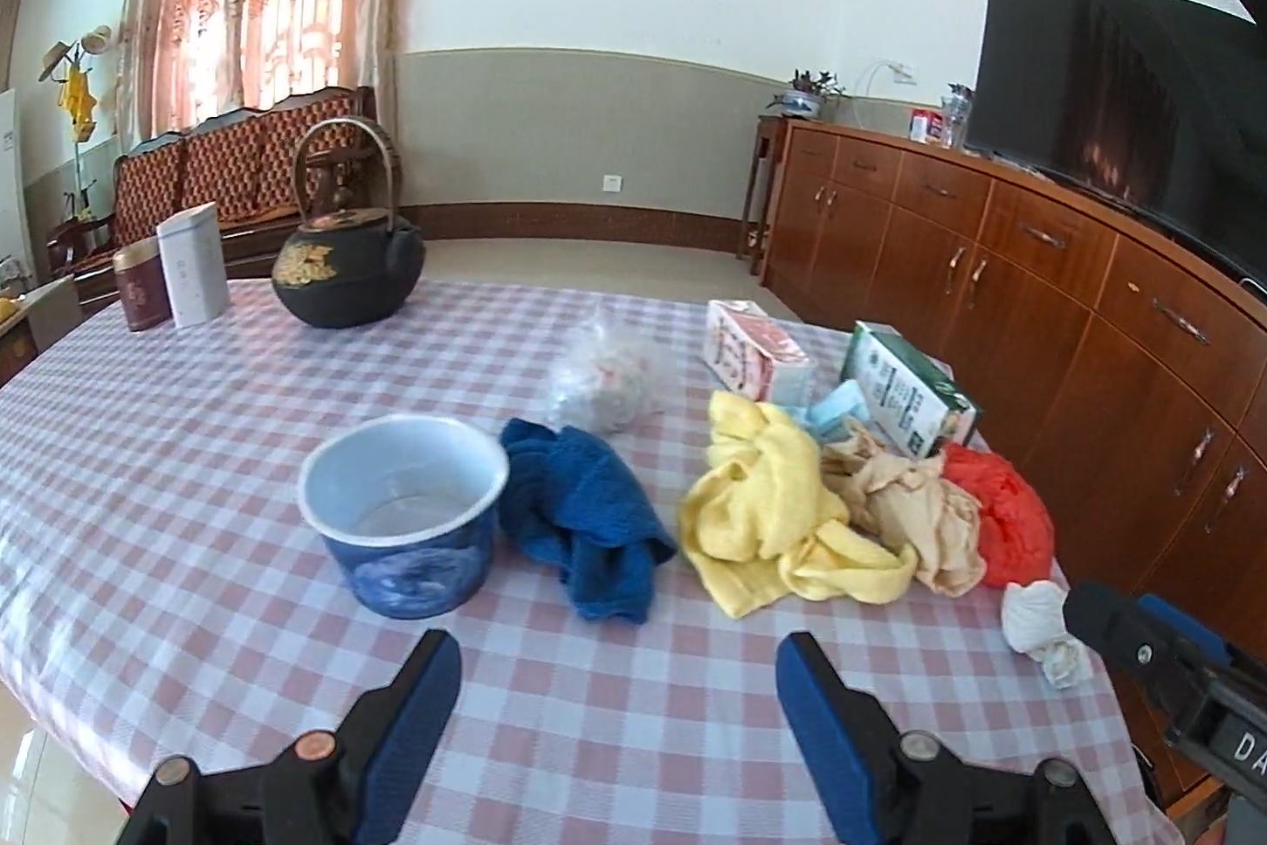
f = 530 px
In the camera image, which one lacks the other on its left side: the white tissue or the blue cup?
the blue cup

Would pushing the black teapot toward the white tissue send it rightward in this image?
yes

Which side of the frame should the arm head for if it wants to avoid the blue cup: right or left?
right

